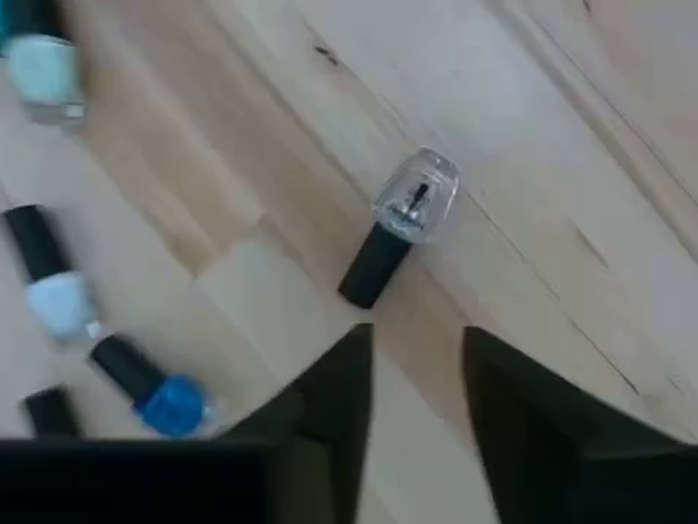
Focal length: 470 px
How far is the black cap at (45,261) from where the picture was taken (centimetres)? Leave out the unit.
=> 19.9
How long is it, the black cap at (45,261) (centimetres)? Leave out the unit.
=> 3.1
